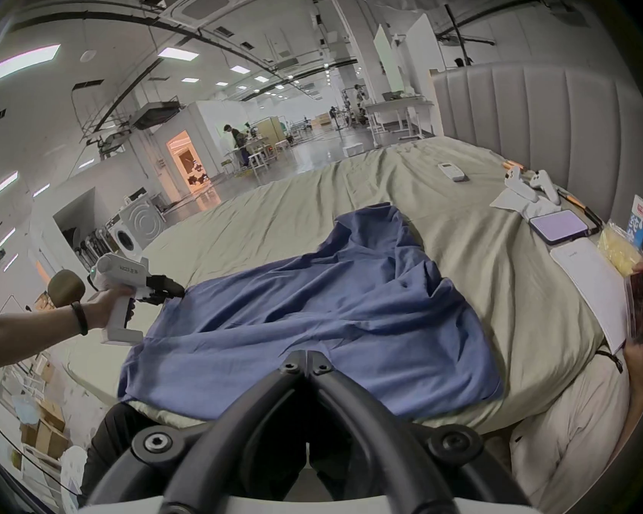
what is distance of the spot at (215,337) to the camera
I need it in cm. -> 31.0 cm.
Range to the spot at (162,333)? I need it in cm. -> 35.8 cm.
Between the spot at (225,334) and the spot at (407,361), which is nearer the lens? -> The spot at (407,361).
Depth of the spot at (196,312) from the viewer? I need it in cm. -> 38.7 cm.
